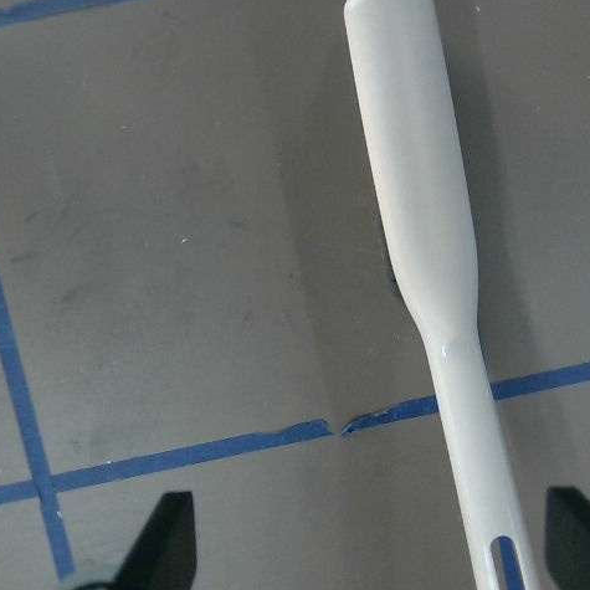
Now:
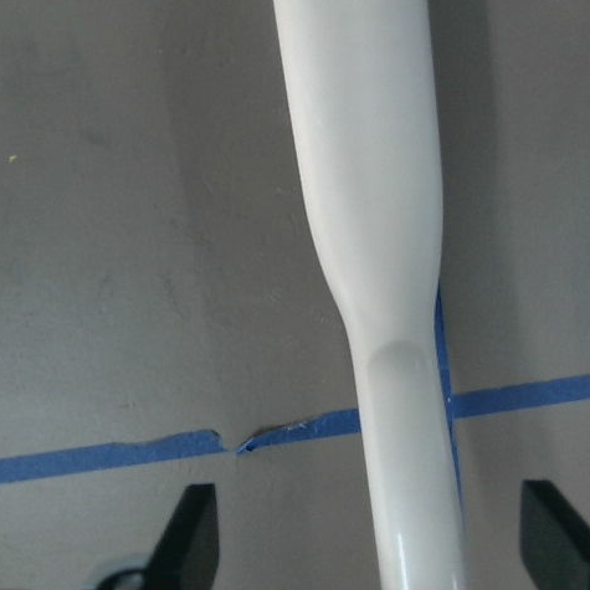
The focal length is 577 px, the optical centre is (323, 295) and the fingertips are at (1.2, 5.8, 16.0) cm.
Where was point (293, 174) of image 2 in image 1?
[372, 237]
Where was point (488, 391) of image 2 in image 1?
[515, 379]
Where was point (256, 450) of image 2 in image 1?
[354, 432]
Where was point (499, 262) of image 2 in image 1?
[515, 287]
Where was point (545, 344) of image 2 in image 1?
[553, 343]
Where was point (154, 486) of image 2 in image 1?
[283, 463]
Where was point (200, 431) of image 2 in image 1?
[314, 421]
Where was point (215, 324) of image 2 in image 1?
[322, 344]
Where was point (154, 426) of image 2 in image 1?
[282, 419]
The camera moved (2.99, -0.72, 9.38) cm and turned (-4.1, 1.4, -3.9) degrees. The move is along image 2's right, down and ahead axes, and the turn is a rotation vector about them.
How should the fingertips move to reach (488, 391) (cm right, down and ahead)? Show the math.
In image 1: (515, 379)
Lens distortion: small
Without the rotation = (515, 379) rotated by (4.1, -1.4, 3.9) degrees = (493, 349)
Shift in y = 349 - 391 = -42 px
Pixels from centre = 349 - 295 = 54 px
Depth = (focal length * move down - pixels from centre * move ahead) / shift = (577 * (-0.72) - 54 * 9.38) / (-42) = (-415.44 - 506.52) / (-42) = -921.96 / (-42) = 22.0 cm
Right of the camera = (x - centre x) * depth / focal length = (488 - 323) * 22.0 / 577 = 6.3 cm
Down from the camera = (y - centre y) * depth / focal length = (391 - 295) * 22.0 / 577 = 3.7 cm
Offset = (right, down, depth) - fingertips = (6.3, 3.7, 22.0) - (1.2, 5.8, 16.0) = (5.1, -2.1, 6.0) cm
Between the fingers? no
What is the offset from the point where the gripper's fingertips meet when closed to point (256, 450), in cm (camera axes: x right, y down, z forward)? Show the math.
In image 1: (354, 432)
Lens distortion: small
Without the rotation = (354, 432) rotated by (4.1, -1.4, 3.9) degrees = (332, 390)
Shift in x = 332 - 256 = 76 px
Pixels from centre = 332 - 323 = 9 px
Depth = (focal length * move right - pixels from centre * move ahead) / shift = (577 * 2.99 - 9 * 9.38) / 76 = (1725.23 - 84.42) / 76 = 1640.81 / 76 = 21.6 cm
Right of the camera = (x - centre x) * depth / focal length = (256 - 323) * 21.6 / 577 = -2.5 cm
Down from the camera = (y - centre y) * depth / focal length = (450 - 295) * 21.6 / 577 = 5.8 cm
Offset = (right, down, depth) - fingertips = (-2.5, 5.8, 21.6) - (1.2, 5.8, 16.0) = (-3.7, 0.0, 5.6) cm
Between the fingers? no
